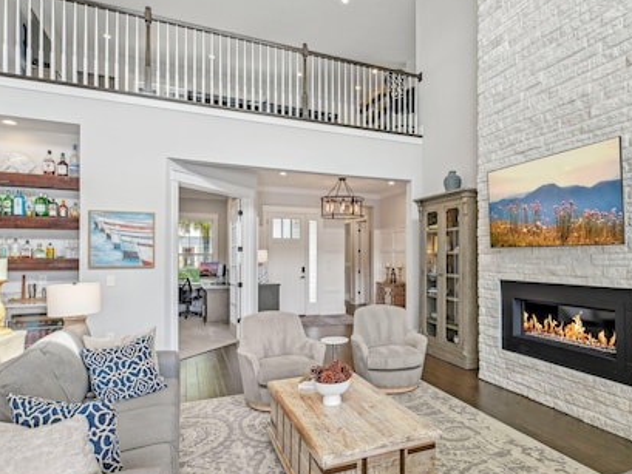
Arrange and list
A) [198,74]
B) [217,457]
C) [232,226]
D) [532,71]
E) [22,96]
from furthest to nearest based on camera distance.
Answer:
[198,74], [232,226], [22,96], [532,71], [217,457]

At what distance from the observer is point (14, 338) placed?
3404mm

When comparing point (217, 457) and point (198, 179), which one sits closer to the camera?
point (217, 457)

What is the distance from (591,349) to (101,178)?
17.6 feet

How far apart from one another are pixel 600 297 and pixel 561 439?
1234mm

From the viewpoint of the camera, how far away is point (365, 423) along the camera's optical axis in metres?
2.28

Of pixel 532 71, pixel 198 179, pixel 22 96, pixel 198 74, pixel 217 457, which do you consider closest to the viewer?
pixel 217 457

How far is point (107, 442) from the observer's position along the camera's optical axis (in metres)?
1.85

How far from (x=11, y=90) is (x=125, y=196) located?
1460 millimetres

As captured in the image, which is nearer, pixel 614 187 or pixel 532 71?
pixel 614 187

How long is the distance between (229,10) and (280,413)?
6929mm

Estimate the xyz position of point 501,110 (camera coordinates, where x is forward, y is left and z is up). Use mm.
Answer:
(4402, -2071, 1396)

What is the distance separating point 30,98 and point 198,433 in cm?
394

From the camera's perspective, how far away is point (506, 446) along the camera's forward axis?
2.84 m

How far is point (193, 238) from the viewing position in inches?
451

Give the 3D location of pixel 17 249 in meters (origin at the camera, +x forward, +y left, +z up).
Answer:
(5.26, 3.39, -0.17)

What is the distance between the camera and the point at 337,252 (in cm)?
1003

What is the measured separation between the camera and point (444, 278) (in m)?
5.31

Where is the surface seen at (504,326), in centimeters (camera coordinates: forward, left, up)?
(425, -208, -99)

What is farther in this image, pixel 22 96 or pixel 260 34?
pixel 260 34

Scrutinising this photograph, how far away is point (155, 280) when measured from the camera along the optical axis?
5.15 metres

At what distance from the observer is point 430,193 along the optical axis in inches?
238

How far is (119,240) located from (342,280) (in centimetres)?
581
